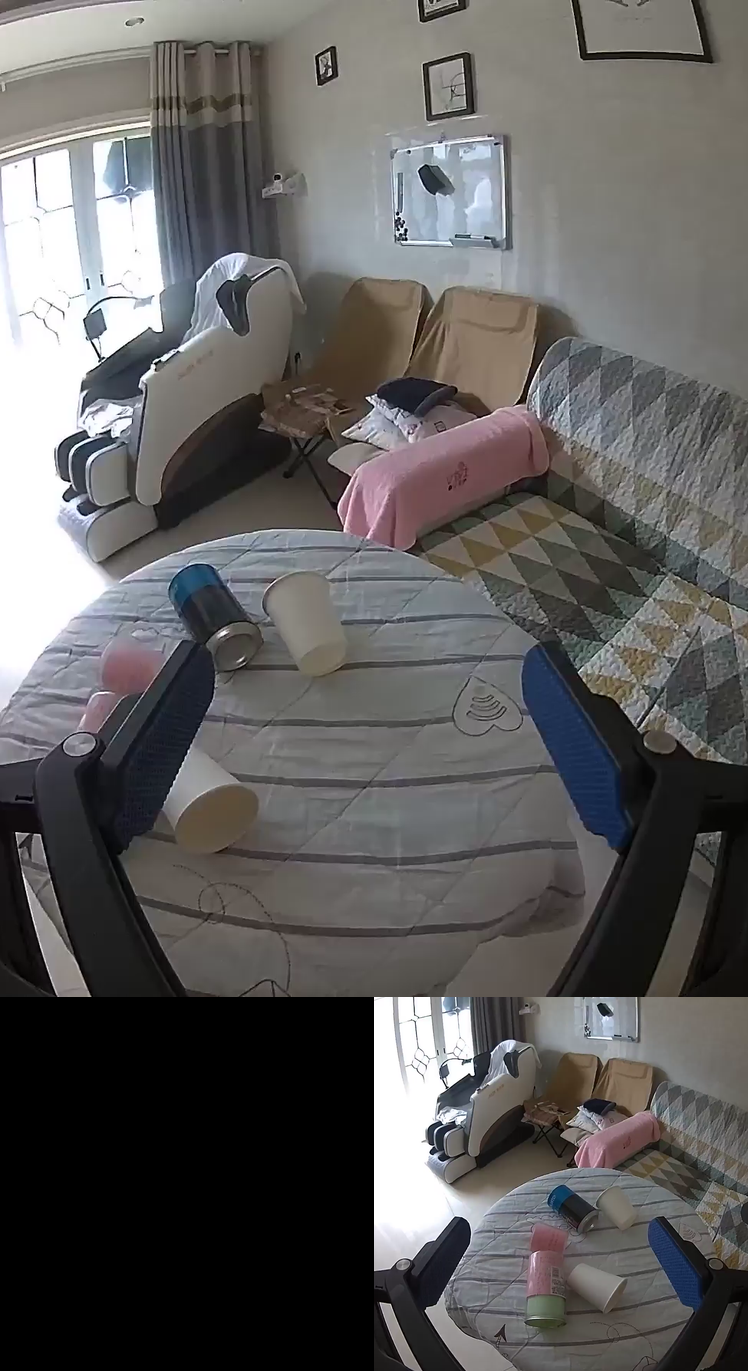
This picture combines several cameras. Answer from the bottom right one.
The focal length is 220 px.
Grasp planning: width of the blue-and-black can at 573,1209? Looks like 6.0 centimetres.
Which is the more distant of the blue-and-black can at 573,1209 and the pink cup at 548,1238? The blue-and-black can is the more distant one.
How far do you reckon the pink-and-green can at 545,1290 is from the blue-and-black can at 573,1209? Best guess: 19.5 centimetres.
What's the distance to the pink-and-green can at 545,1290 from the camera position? The camera is 29.1 centimetres from the pink-and-green can at 545,1290.
